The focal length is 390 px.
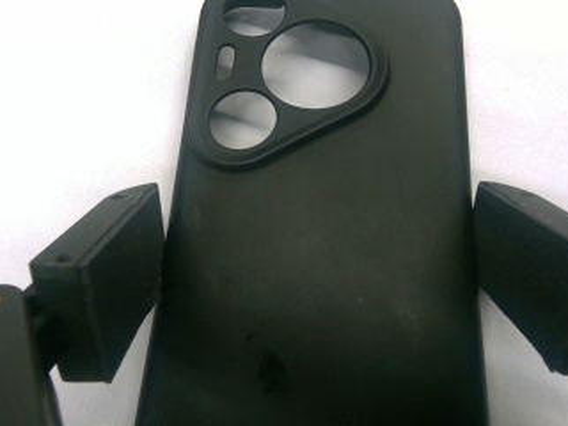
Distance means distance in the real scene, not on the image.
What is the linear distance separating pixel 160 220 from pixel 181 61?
6.1 centimetres

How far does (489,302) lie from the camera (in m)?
0.084

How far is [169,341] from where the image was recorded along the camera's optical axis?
0.081 metres

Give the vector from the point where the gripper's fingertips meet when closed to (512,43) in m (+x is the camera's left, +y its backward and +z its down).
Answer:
(-0.061, -0.006, -0.059)

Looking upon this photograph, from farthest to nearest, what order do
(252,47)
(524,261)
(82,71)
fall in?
(82,71)
(252,47)
(524,261)

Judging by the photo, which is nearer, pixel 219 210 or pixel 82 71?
pixel 219 210

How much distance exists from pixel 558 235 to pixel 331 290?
0.043m

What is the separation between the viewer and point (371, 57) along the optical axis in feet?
0.314

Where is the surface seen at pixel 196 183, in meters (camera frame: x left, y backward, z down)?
(0.021, -0.093, -0.007)

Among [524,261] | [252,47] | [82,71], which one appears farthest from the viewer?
[82,71]

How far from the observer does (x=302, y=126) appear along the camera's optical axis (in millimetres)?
92

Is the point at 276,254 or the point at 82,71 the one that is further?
the point at 82,71

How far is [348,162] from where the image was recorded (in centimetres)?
9.0

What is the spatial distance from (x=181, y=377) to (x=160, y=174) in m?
0.056

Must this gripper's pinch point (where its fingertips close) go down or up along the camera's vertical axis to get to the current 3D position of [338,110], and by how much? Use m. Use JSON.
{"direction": "up", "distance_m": 0.031}

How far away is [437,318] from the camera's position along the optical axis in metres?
0.080

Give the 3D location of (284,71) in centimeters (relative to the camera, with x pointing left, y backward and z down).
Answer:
(0.0, -11.0, -4.0)

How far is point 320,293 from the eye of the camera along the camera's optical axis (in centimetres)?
8.2

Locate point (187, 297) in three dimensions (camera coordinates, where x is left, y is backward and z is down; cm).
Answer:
(2.1, -8.4, 1.8)

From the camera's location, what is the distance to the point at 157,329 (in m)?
0.083

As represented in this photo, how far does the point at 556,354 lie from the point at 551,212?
0.085 feet

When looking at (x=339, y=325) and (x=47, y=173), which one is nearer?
(x=339, y=325)

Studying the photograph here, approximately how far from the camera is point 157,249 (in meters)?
0.084

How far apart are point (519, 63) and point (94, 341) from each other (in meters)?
0.133

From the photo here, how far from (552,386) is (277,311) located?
6.8 cm

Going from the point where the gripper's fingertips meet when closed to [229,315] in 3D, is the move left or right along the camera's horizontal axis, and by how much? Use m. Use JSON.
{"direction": "left", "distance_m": 0.022}

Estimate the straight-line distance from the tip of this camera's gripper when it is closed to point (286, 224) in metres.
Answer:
0.027
